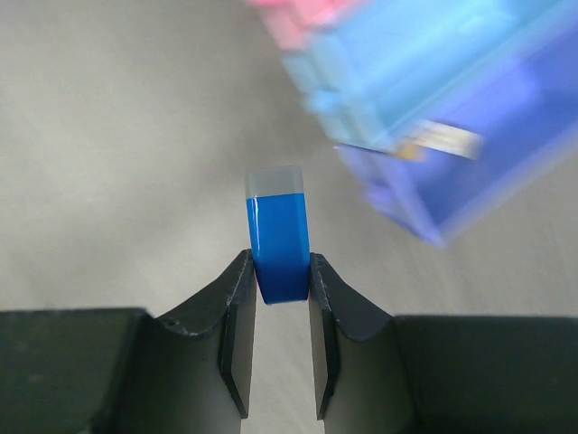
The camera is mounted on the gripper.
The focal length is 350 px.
longest dimension the small dark-blue block at (278, 235)
a: 5 cm
b: 1 cm
c: 2 cm
-> a: 5 cm
Give your best guess for how wide the small dark-blue block at (278, 235) is. No need to be exact.
-> 2 cm.
How far does the camera sit from the small dark-blue block at (278, 235)?
a: 21 cm
b: 12 cm
-> b: 12 cm
I'm wondering how far the violet-blue bin at (488, 172) is from the small dark-blue block at (278, 235).
a: 9 cm
b: 20 cm
-> b: 20 cm
